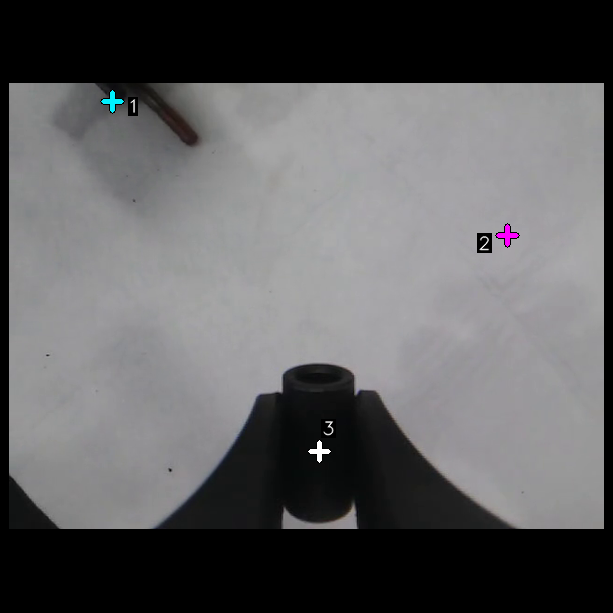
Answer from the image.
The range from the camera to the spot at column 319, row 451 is 4.1 inches.
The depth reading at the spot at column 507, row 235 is 12.5 inches.
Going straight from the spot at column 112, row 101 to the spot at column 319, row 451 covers 10.8 inches.
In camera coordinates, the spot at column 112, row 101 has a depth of 11.4 inches.
